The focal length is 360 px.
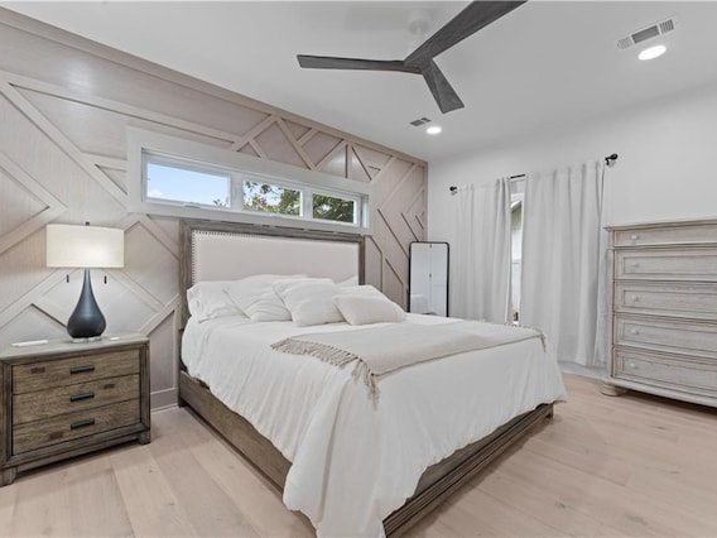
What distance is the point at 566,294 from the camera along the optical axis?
3752 mm

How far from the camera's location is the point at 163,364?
2931mm

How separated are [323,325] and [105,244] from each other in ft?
4.88

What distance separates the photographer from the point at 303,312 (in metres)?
2.66

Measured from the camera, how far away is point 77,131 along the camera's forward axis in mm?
2564

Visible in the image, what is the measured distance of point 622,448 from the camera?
7.13ft

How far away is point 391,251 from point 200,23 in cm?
309

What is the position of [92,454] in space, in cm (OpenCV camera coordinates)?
(-158, 111, 221)

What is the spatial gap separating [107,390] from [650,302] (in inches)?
160

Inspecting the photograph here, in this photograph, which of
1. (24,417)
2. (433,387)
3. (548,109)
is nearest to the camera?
(433,387)

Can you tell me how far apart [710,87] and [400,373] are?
12.3 ft

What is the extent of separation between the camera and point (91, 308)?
233cm

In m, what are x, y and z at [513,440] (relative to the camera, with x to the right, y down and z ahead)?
(0.96, 1.06, 2.18)

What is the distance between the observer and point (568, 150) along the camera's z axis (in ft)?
12.5

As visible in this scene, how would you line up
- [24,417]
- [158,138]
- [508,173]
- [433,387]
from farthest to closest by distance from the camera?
1. [508,173]
2. [158,138]
3. [24,417]
4. [433,387]

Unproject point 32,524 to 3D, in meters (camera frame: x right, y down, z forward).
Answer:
(-1.40, 1.10, 1.60)

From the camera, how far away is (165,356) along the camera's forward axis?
116 inches

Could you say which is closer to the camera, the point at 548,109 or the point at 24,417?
the point at 24,417

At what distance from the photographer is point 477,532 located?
4.88 feet

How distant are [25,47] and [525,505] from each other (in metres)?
3.95

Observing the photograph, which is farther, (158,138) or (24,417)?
(158,138)

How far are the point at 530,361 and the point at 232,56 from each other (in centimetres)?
305

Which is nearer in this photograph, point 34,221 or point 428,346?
point 428,346
